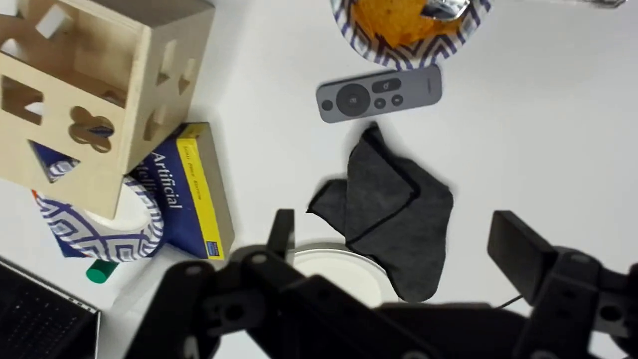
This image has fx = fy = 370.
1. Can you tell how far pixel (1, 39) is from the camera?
I'd estimate 12.6 inches.
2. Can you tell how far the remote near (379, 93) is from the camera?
I'd estimate 16.5 inches.
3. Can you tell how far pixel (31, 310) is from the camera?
I'd estimate 26.4 inches.
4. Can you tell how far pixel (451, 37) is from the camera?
I'd estimate 14.1 inches.
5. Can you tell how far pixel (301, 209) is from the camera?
I'd estimate 20.4 inches.
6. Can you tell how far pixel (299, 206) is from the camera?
I'd estimate 20.3 inches.
